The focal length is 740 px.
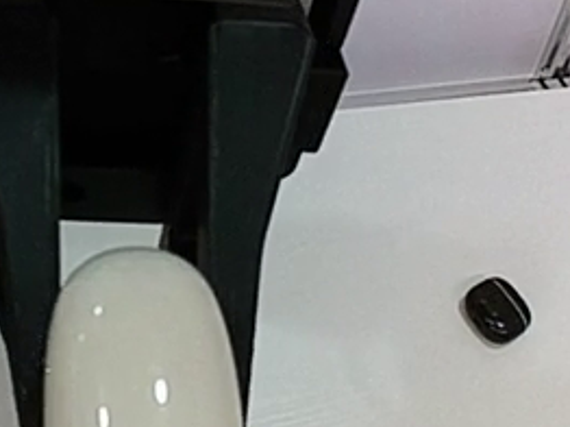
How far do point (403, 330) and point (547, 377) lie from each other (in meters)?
0.124

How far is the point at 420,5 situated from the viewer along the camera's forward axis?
0.737 meters

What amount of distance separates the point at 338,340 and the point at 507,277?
0.544ft

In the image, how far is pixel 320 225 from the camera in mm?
625

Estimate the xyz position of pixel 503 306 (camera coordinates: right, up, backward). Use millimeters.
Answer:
(174, -74, -572)

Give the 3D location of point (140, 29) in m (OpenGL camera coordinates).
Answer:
(-0.027, 0.035, -0.137)

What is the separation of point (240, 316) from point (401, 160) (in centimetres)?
58.7

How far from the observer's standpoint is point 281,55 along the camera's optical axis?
134mm

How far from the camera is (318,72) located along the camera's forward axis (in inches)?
6.71

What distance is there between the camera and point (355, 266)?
0.602 m

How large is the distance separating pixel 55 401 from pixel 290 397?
0.458 m

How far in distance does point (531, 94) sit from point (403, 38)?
15.8 cm

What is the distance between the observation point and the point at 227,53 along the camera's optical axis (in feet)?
0.427

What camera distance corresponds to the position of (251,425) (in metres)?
0.502

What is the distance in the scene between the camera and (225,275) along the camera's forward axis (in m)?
0.117

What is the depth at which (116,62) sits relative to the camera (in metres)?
0.142

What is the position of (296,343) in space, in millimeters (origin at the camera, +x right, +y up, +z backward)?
(10, -96, -550)
